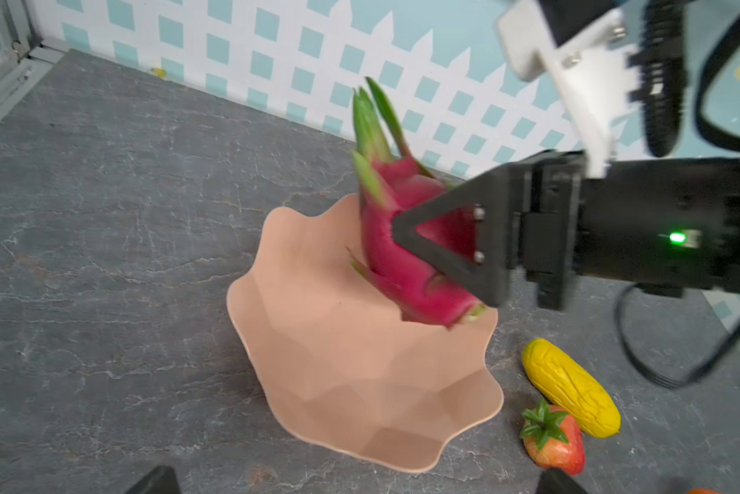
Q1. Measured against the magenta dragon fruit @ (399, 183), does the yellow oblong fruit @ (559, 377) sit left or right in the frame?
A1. Right.

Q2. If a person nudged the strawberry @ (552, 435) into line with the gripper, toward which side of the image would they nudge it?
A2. Left.

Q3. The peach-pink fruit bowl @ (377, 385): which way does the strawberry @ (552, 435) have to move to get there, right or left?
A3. Left.

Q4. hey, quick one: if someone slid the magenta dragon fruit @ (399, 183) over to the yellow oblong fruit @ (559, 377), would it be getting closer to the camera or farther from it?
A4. Farther.

